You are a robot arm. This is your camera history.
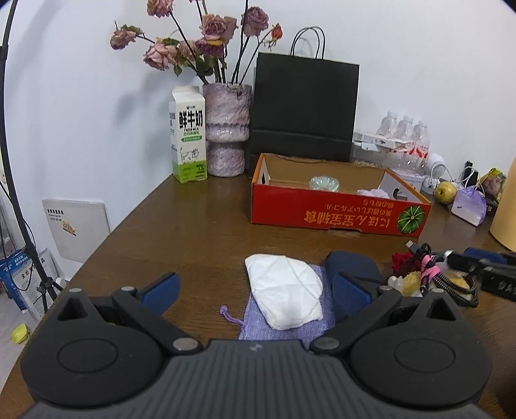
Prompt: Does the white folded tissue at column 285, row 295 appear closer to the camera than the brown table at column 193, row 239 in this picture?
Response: Yes

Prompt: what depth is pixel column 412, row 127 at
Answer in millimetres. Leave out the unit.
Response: 615

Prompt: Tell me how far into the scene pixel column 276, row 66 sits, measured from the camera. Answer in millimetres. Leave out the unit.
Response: 493

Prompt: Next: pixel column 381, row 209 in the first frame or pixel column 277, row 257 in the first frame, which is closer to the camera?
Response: pixel column 277, row 257 in the first frame

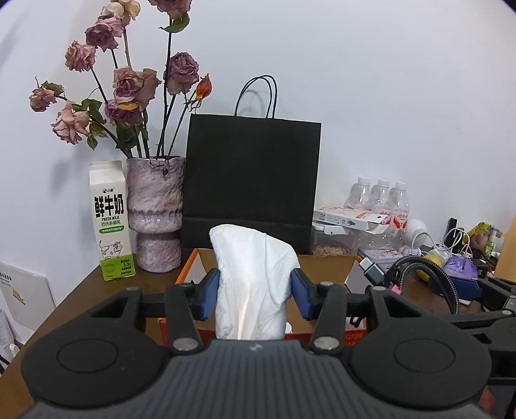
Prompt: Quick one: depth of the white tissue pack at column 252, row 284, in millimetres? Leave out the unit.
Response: 140

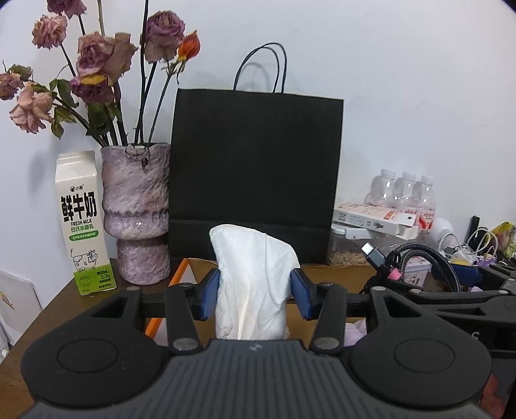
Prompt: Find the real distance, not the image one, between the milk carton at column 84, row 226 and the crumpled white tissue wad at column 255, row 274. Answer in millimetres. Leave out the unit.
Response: 307

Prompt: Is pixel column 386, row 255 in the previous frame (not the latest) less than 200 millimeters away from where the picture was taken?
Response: No

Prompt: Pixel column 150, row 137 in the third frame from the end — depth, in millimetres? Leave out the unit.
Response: 682

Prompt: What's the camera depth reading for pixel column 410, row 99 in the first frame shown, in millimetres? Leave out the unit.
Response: 580

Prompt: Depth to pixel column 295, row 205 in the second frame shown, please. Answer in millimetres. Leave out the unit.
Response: 456

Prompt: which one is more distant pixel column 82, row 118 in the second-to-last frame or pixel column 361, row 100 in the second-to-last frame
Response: pixel column 361, row 100 in the second-to-last frame

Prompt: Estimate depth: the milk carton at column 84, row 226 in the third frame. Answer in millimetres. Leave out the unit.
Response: 301

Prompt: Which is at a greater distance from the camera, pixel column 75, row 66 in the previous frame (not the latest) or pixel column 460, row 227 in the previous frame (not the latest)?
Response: pixel column 460, row 227 in the previous frame (not the latest)

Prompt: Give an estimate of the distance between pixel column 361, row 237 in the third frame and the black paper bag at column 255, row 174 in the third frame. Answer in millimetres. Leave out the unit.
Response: 202

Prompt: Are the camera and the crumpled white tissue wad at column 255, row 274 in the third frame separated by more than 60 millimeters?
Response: Yes

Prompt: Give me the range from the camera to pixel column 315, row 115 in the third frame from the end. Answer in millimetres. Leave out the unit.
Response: 534

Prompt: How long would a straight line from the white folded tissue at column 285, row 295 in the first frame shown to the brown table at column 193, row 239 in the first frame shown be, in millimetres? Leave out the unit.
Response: 176

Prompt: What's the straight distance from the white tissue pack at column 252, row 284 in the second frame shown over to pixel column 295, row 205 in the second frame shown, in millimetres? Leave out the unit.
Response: 331

